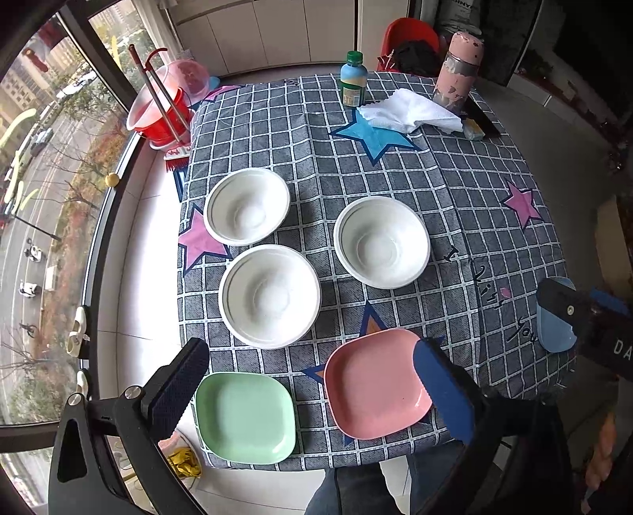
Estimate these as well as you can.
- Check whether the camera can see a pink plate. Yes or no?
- yes
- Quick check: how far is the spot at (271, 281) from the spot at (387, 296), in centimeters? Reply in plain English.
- Between the spot at (271, 281) and the spot at (387, 296), the distance is 16.8cm.
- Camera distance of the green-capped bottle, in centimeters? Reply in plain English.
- In this image, the depth of the green-capped bottle is roughly 36.5cm.
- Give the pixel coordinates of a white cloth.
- (411, 110)
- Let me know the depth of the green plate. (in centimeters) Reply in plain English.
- The green plate lies at roughly 30.0cm from the camera.
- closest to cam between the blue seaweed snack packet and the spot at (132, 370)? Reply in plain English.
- This photo doesn't show any blue seaweed snack packet.
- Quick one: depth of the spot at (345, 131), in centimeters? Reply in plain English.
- In this image, the depth of the spot at (345, 131) is roughly 41.9cm.
